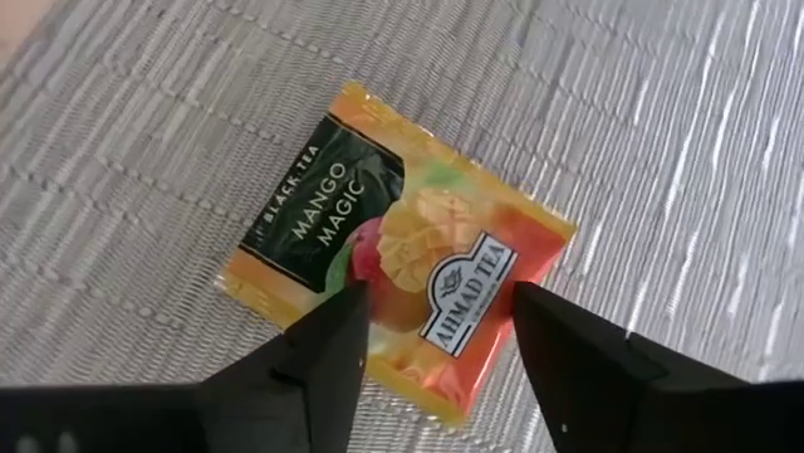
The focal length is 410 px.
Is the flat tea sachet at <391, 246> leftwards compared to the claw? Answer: yes
